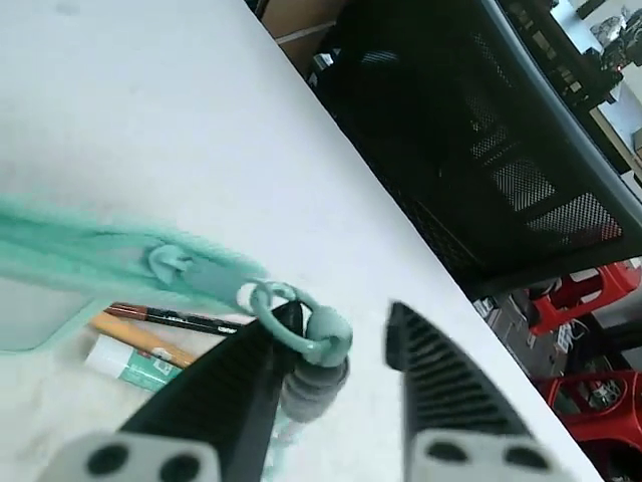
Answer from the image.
- camera range to pixel (142, 47): 40.0 centimetres
- pixel (394, 101) depth (from camera): 59.4 centimetres
- pixel (89, 76) camera depth: 35.7 centimetres
